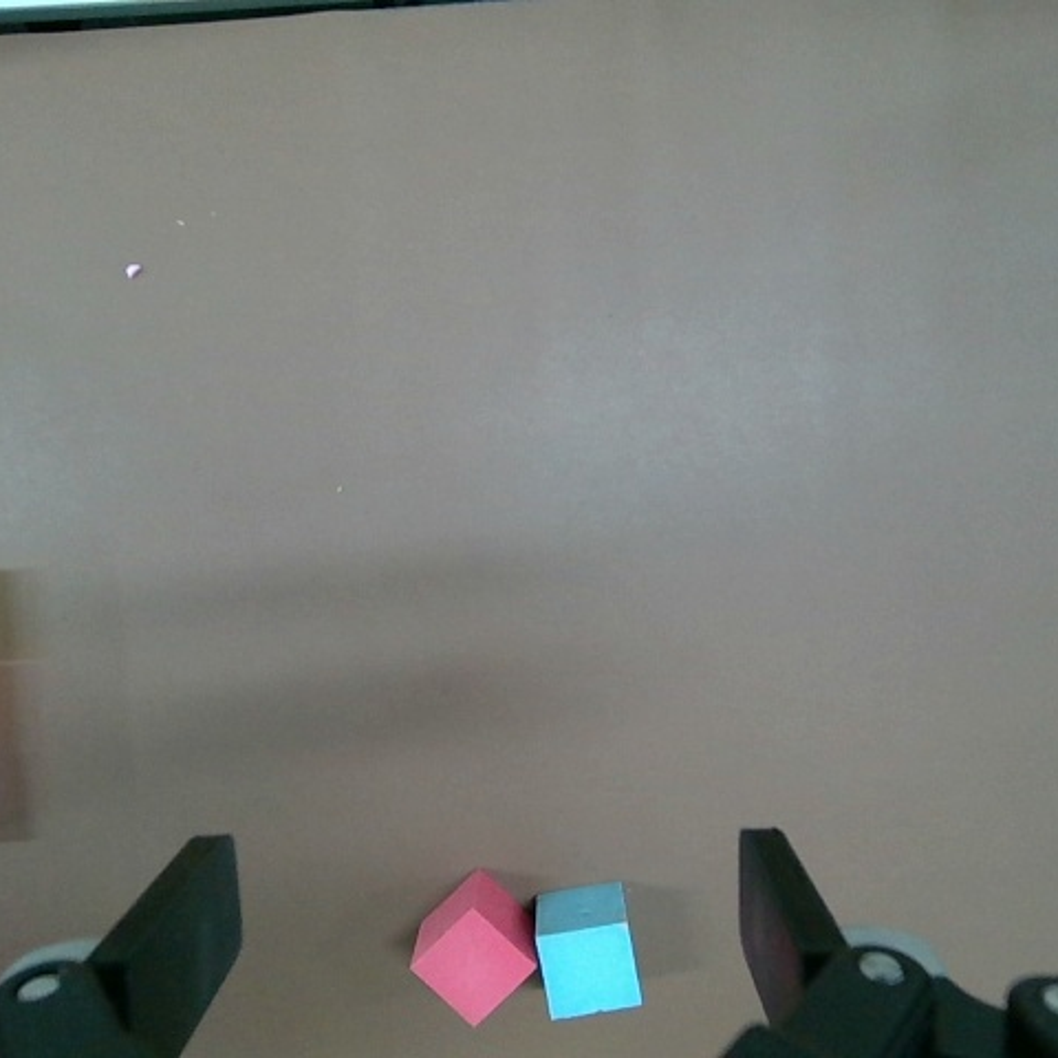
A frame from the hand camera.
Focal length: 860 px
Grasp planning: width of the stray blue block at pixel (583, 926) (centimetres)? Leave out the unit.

6.2

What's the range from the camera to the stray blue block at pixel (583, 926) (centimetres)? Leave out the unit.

56.3

